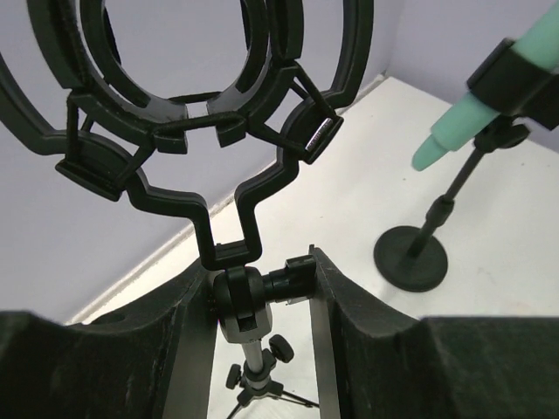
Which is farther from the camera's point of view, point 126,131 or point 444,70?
point 444,70

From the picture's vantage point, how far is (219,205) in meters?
0.591

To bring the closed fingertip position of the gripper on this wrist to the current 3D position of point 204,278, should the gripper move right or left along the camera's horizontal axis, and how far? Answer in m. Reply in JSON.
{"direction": "left", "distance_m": 0.018}

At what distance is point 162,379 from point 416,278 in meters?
0.487

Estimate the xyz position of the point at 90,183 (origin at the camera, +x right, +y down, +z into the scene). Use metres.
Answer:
(-0.048, -0.008, 0.086)

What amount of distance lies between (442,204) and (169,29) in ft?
1.195

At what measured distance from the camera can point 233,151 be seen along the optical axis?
0.558 m

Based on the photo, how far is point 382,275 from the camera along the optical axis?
513 mm

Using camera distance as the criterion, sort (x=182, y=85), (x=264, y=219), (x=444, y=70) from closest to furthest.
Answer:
(x=182, y=85), (x=264, y=219), (x=444, y=70)

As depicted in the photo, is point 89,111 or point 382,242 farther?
point 382,242

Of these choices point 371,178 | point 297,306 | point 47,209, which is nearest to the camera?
point 47,209

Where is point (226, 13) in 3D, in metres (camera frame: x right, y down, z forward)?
(-0.066, -0.238, 0.403)

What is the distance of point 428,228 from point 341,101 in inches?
15.60

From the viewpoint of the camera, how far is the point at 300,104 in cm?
9.5

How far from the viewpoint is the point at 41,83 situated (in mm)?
296

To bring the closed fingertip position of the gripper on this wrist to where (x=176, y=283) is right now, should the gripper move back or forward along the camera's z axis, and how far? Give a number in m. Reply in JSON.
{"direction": "back", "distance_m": 0.047}

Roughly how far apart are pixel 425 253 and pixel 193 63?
0.420m

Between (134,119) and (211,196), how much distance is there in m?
0.507

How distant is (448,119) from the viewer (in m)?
0.291

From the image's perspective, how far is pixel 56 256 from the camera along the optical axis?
0.406 metres

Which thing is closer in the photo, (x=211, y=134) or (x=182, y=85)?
(x=182, y=85)

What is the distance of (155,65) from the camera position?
37.0 centimetres

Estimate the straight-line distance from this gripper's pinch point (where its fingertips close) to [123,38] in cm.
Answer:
29.9

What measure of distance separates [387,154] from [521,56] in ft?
1.365

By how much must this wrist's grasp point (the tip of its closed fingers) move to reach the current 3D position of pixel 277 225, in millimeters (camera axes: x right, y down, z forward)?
(-1, 1, 416)

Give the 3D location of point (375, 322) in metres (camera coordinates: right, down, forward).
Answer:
(0.019, 0.023, 0.071)

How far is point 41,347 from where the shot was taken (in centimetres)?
3.7
